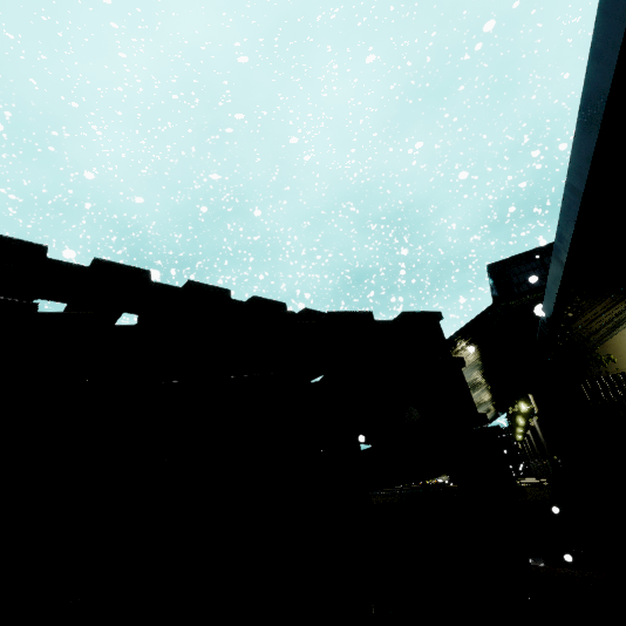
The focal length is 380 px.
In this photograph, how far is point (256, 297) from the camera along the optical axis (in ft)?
5.04

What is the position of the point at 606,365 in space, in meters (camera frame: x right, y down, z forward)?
(7.28, 1.29, 9.55)

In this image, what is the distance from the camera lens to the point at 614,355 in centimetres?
956

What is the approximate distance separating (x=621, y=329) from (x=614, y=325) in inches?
68.2

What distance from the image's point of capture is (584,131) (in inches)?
94.8

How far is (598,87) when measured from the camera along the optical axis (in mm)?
2095

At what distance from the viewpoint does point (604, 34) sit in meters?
1.86

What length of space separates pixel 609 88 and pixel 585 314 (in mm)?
4689

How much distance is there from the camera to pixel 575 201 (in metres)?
2.98

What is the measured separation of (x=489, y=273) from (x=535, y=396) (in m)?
6.18

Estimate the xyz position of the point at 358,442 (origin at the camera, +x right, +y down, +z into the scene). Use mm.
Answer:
(233, 677, 1990)

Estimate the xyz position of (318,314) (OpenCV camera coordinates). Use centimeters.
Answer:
(2, 1, 176)

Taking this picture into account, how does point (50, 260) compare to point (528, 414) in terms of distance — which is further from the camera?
point (528, 414)

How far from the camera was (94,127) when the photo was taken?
7.21 m

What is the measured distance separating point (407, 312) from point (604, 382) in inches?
421

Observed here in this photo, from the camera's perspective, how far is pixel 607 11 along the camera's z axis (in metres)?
1.77

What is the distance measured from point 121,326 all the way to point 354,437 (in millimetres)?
1381

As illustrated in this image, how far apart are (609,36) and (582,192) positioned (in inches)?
47.7

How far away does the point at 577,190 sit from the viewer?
2.86 meters
